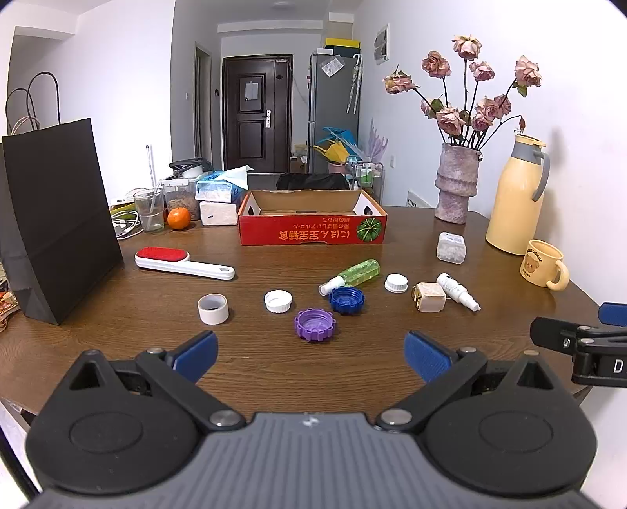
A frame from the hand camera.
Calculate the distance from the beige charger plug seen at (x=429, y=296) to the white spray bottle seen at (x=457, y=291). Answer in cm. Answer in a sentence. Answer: The beige charger plug seen at (x=429, y=296) and the white spray bottle seen at (x=457, y=291) are 7.2 cm apart.
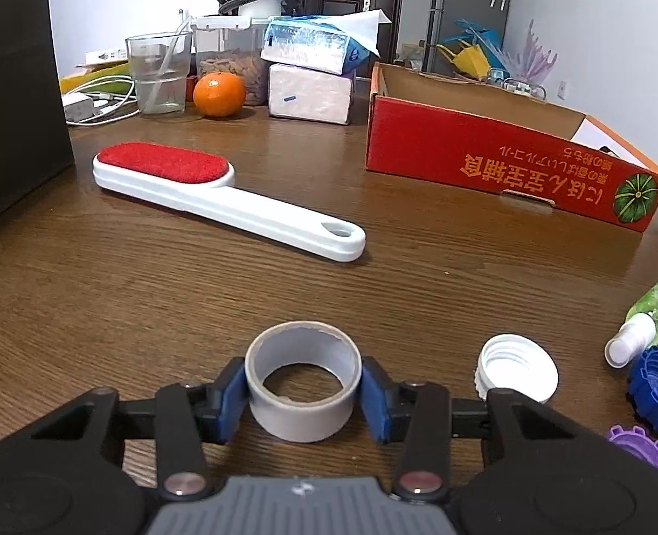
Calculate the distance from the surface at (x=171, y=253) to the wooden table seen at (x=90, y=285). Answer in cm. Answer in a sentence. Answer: The surface at (x=171, y=253) and the wooden table seen at (x=90, y=285) are 5.6 cm apart.
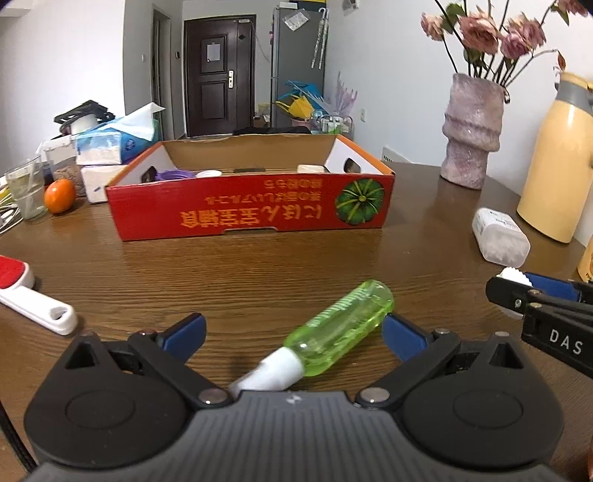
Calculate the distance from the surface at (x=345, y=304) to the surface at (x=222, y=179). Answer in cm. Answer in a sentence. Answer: The surface at (x=345, y=304) and the surface at (x=222, y=179) are 17.6 cm apart.
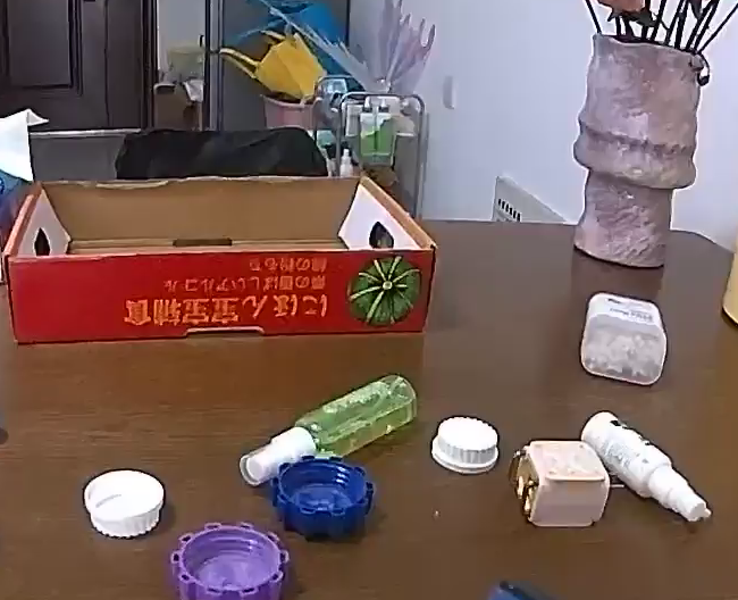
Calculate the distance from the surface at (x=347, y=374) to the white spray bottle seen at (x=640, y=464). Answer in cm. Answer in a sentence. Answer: The surface at (x=347, y=374) and the white spray bottle seen at (x=640, y=464) are 22.6 cm apart.
